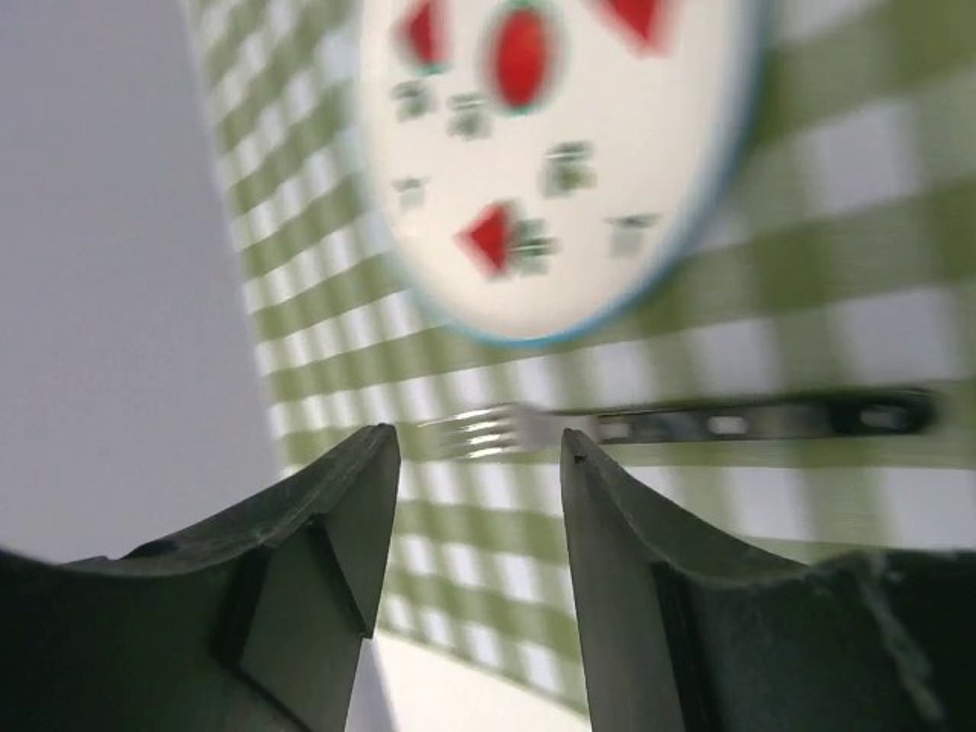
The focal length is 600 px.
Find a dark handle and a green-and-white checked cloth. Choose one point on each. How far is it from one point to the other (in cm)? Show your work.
Dark handle: pixel (879, 412), depth: about 16.5 cm
Green-and-white checked cloth: pixel (831, 270), depth: about 17.1 cm
Difference across the image: about 4.2 cm
Depth difference = 17.1 - 16.5 = 0.6 cm
Straight-line distance = sqrt(difference across the image^2 + depth difference^2) = sqrt(4.2^2 + 0.6^2) = 4.2 cm
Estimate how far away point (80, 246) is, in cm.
40.5
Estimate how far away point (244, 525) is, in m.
0.083
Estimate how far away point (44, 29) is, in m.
0.405
